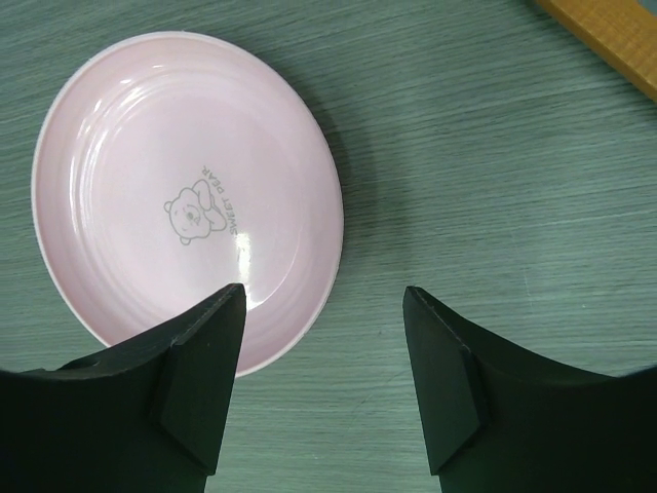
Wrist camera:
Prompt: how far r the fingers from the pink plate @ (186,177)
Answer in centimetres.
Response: 14.0

